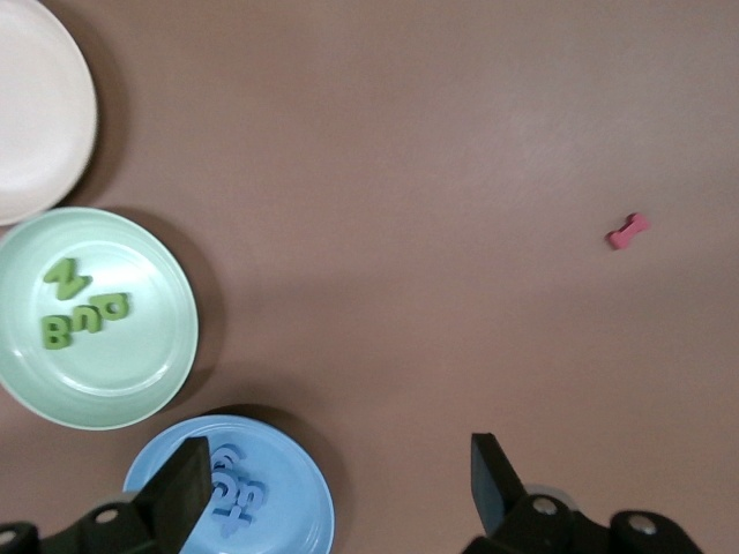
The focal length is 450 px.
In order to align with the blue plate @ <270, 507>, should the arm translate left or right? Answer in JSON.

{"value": "left"}

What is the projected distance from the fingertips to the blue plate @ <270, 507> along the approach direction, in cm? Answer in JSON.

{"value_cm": 22.7}

